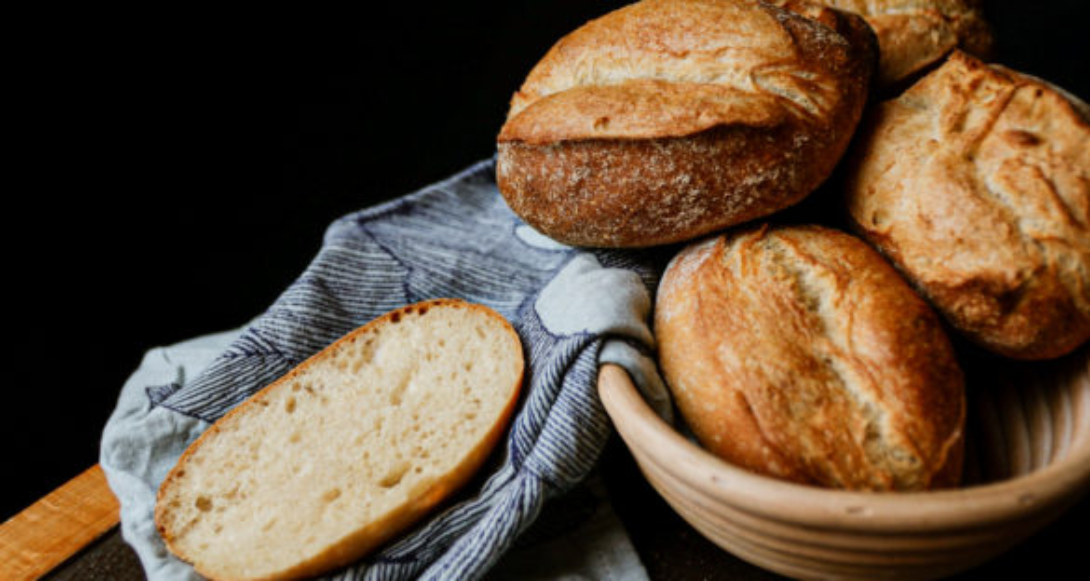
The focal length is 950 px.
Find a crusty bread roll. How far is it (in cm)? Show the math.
Location: (811, 360)
Opposite edges: (666, 274), (960, 453)
Apparent span = √((960 - 666)² + (453 - 274)²) = 344 px
Real span ≈ 11.5 cm
Depth = focal length · real span / apparent span = 950 · 11.5 / 344 = 31.8 cm
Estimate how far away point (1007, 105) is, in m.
0.349
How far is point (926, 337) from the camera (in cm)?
31.8
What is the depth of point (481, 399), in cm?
37.8
